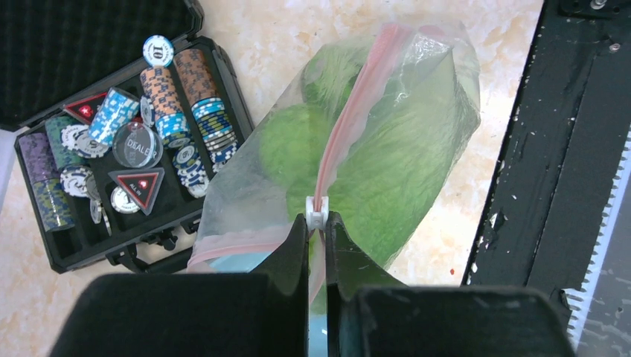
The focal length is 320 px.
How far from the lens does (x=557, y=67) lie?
1.216 feet

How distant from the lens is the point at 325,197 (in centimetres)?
13.6

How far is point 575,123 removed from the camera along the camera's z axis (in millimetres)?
363

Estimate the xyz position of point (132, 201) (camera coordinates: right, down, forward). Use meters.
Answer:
(-0.250, 0.031, 0.423)

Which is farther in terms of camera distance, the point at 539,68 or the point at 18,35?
the point at 18,35

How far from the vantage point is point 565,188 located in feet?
1.190

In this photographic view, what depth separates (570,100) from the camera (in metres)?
0.367

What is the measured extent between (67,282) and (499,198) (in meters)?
0.633

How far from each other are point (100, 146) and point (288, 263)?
1.440 feet

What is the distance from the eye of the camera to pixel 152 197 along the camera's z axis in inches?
16.47

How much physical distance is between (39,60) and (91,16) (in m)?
0.100

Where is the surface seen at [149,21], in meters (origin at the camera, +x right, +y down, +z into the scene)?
(-0.220, -0.201, 0.408)

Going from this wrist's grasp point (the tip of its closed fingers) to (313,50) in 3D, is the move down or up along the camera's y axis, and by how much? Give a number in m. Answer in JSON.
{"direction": "up", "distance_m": 0.192}

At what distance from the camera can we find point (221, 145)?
1.251ft

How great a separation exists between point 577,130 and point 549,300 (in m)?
0.195

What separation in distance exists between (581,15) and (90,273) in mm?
741

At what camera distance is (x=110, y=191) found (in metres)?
0.426

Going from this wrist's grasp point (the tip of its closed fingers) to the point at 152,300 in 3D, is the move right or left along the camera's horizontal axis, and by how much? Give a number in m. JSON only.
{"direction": "left", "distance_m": 0.018}

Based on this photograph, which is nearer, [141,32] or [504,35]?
[504,35]

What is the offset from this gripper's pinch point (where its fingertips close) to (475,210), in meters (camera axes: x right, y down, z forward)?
(0.187, 0.019, 0.237)

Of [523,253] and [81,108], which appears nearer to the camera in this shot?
[523,253]

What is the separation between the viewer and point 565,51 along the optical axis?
36.9 cm

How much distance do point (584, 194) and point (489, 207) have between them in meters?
0.099

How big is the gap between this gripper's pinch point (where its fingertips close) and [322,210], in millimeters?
16

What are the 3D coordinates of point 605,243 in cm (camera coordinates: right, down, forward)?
(31.8, 7.3, 35.5)
